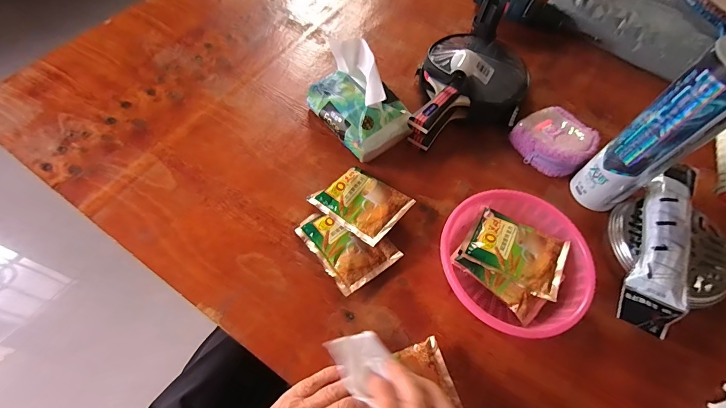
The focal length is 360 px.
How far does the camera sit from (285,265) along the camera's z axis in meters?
0.44

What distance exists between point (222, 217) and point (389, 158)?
0.24 metres

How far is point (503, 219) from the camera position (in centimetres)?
44.8

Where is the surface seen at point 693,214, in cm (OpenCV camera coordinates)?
(41.9, 1.3, 45.5)

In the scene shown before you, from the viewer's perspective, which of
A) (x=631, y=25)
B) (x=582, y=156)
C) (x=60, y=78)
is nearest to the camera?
(x=582, y=156)

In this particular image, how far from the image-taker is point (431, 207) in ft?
1.62

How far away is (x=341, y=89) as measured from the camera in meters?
0.51

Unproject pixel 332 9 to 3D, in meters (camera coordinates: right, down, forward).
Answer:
(-0.059, -0.373, 0.688)

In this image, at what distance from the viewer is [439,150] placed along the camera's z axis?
53.5 cm

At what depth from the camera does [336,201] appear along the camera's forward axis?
0.47 metres

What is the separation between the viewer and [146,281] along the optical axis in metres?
0.94

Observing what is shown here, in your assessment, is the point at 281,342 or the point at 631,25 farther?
the point at 631,25

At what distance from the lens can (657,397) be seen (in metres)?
0.40

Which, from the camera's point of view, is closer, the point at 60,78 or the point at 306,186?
the point at 306,186

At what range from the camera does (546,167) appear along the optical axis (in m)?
0.51

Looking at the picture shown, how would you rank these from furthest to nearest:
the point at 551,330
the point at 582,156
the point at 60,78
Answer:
1. the point at 60,78
2. the point at 582,156
3. the point at 551,330

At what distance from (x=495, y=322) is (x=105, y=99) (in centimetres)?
64.2

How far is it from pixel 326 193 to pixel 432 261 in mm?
163

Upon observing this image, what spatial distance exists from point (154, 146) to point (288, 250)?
0.860ft

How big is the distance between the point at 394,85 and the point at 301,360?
1.436 ft

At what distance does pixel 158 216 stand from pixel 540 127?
55.5cm

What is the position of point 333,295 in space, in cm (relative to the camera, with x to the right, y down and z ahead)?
(-3.5, 10.8, 42.8)
